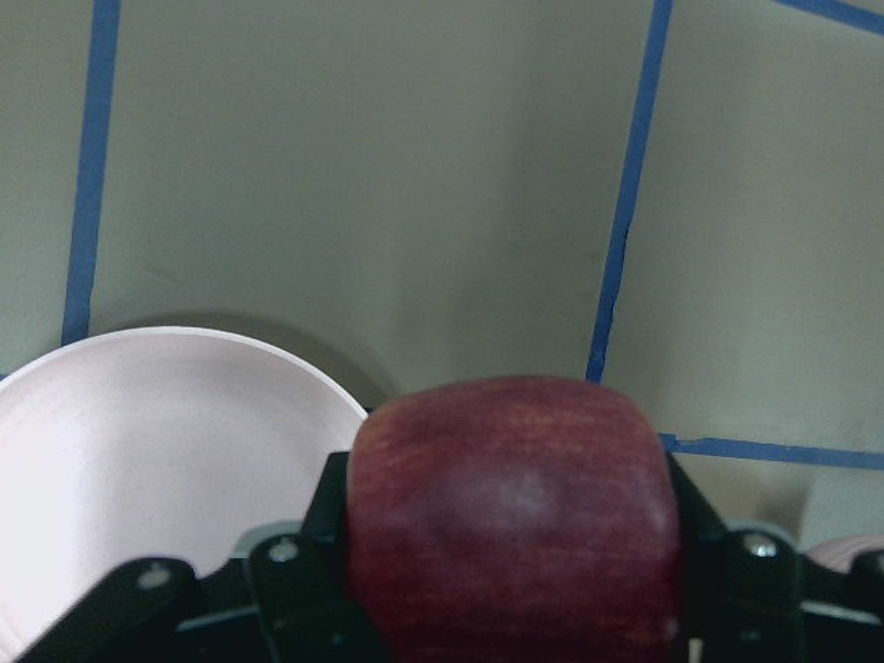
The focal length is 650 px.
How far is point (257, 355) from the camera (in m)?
0.27
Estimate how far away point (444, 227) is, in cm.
30.2
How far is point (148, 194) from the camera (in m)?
0.27
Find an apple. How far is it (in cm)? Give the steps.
Position in the image: (514, 514)
Edge pixels: (348, 519), (677, 519)
Apparent size = 677 - 348 = 329 px
Actual size ~ 6.2 cm
Depth = focal length * actual size / apparent size = 650 * 6.2 / 329 = 12.2 cm
